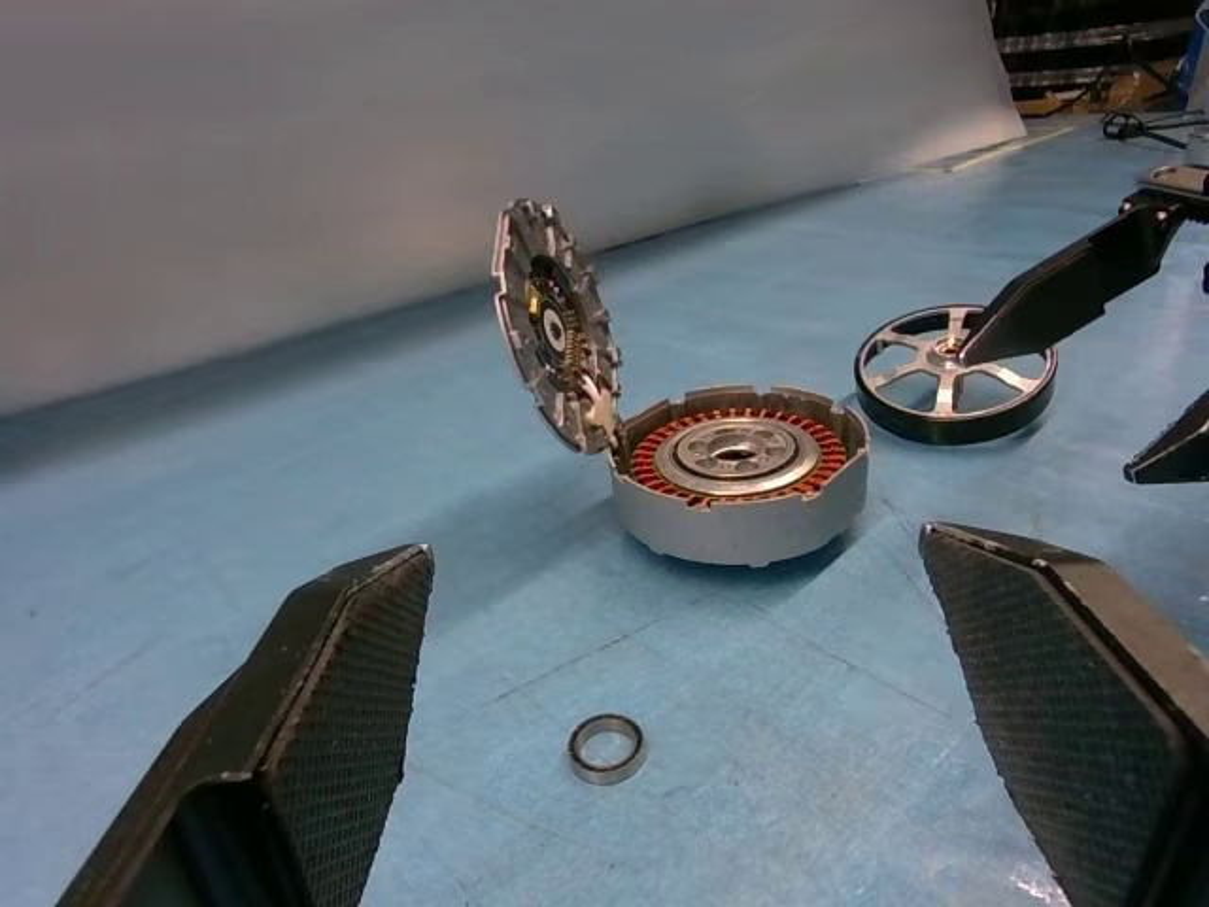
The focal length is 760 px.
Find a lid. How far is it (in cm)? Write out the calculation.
Pixel: (552, 312)
Endpoints: (513, 204), (600, 450)
Size in pixels = √((600 − 513)² + (450 − 204)²) = 261 px
Physical size ≈ 9.1 cm
Depth = focal length × physical size / size in pixels = 760 × 9.1 / 261 = 26.5 cm
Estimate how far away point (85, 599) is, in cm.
28.1
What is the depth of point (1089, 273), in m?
0.25
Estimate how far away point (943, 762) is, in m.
0.18
